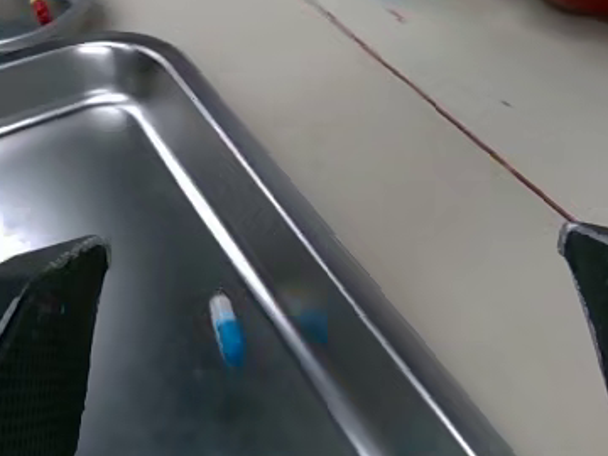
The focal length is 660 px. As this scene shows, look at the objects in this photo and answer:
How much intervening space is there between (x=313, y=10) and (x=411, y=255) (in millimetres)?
176

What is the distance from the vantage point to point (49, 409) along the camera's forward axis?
7.6 cm

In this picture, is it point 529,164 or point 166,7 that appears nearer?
point 529,164

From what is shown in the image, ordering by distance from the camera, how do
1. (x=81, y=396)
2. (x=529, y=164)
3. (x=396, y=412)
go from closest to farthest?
(x=81, y=396) → (x=396, y=412) → (x=529, y=164)

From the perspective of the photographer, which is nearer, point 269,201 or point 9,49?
point 269,201

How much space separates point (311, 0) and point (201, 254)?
18.8 centimetres

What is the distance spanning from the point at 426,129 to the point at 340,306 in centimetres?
11.6

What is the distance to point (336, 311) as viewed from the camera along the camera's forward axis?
217 millimetres

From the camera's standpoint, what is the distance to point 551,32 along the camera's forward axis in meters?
0.354

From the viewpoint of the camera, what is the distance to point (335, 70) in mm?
325

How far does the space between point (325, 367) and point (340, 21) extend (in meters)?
0.209

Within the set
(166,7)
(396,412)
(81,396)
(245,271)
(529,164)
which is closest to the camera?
(81,396)

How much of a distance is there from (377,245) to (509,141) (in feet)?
0.292

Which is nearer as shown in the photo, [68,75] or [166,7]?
[68,75]

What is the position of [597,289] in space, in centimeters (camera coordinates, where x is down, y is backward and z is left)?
(0.9, -9.3, -4.1)

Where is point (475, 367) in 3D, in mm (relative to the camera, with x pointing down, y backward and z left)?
(45, -217, -55)

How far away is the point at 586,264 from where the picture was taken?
0.096m

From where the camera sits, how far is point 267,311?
0.766 ft

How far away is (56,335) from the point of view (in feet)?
0.255

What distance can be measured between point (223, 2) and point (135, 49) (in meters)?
0.086

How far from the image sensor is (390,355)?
202mm

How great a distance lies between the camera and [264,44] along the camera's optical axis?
1.108 ft

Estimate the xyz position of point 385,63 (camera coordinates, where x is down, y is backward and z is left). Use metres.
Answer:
(-0.083, -0.331, -0.041)
